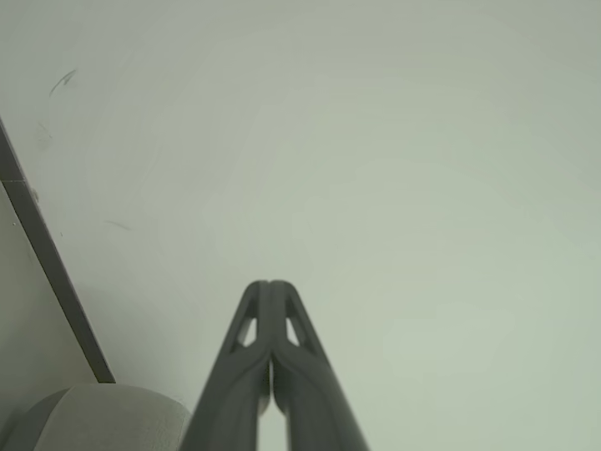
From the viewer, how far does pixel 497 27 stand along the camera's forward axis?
0.599 m

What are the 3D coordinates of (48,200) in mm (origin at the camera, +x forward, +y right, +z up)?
(709, -456, 44)

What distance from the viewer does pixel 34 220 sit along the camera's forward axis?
2.378 feet

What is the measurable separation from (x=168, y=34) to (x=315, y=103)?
0.241 m

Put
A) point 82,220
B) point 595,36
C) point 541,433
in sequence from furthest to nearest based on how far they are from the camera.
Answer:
1. point 541,433
2. point 82,220
3. point 595,36

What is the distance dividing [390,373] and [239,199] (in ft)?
1.797

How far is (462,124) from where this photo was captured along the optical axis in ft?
2.185

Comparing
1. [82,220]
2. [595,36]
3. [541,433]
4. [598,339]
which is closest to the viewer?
[595,36]

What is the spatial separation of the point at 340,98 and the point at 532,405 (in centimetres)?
89.0

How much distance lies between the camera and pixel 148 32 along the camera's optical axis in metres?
0.584

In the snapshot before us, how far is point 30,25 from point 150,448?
2.241 ft

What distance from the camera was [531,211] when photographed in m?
0.744

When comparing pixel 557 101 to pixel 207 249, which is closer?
pixel 557 101

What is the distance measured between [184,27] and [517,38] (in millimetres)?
483

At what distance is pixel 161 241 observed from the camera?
2.490 feet

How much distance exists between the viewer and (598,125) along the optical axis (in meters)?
0.670

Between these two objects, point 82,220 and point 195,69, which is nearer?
point 195,69

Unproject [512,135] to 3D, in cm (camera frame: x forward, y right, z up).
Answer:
(67.7, 34.2, 14.4)

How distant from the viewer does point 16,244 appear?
74.6 centimetres

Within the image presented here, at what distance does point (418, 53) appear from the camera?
2.014ft

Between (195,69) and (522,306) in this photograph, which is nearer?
(195,69)

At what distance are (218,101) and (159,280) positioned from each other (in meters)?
0.380

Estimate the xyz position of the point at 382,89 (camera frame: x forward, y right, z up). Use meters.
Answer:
(0.638, 0.125, 0.208)
